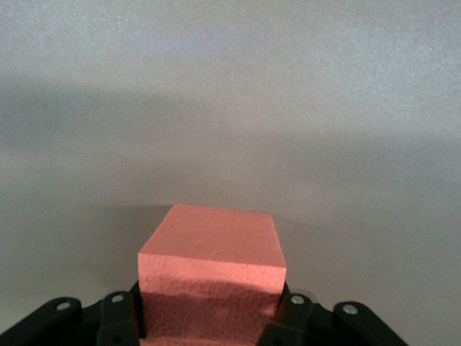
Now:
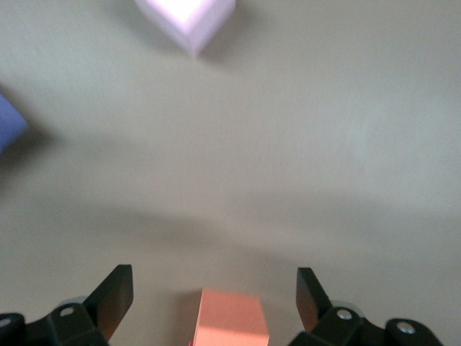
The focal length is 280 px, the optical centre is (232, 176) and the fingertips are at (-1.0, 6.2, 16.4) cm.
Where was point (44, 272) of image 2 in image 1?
out of view
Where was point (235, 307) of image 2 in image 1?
[226, 226]
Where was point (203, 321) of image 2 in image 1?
[156, 244]
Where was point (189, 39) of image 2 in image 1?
out of view
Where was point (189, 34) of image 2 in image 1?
out of view
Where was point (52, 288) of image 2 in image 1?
out of view
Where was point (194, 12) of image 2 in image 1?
out of view
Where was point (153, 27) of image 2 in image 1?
out of view
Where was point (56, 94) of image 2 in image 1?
out of view
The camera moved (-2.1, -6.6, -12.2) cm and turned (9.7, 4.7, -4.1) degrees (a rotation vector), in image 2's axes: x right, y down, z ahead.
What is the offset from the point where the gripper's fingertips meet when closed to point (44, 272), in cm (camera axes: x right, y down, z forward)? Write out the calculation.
Match in image 1: out of view, so can't triangulate
Estimated depth ≈ 27.2 cm
Right of the camera ≈ -18.5 cm
Down from the camera ≈ 9.4 cm
Offset = (right, down, depth) - fingertips = (-18.5, 9.4, 27.2) - (-1.0, 6.2, 16.4) = (-17.5, 3.2, 10.8) cm
Between the fingers? no
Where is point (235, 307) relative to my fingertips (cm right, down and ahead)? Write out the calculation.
Match in image 1: (226, 226)
Lens distortion: small
Without the rotation = (226, 226) rotated by (-9.7, -4.7, 4.1) degrees = (197, 276)
Parallax in x = 197 - 235 = -38 px
Pixels from centre = 197 - 232 = -35 px
Depth = (focal length · move right - pixels from centre · move ahead) / parallax = (280 · (-2.1) - (-35) · (-12.2)) / (-38) = (-588 - 427) / (-38) = -1015 / (-38) = 26.7 cm
Right of the camera ≈ 0.3 cm
Down from the camera ≈ 12.7 cm
Offset = (right, down, depth) - fingertips = (0.3, 12.7, 26.7) - (-1.0, 6.2, 16.4) = (1.3, 6.5, 10.3) cm
Between the fingers? no
